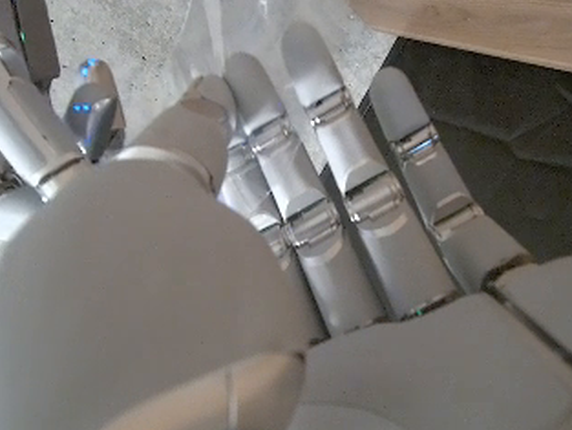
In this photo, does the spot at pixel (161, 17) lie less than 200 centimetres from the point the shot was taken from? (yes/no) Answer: yes
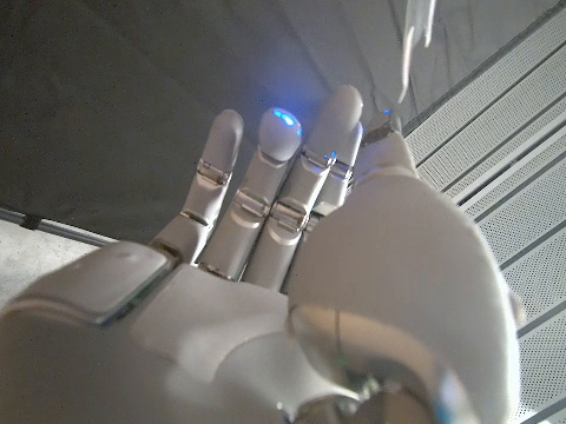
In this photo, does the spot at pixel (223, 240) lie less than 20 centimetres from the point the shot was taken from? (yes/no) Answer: yes
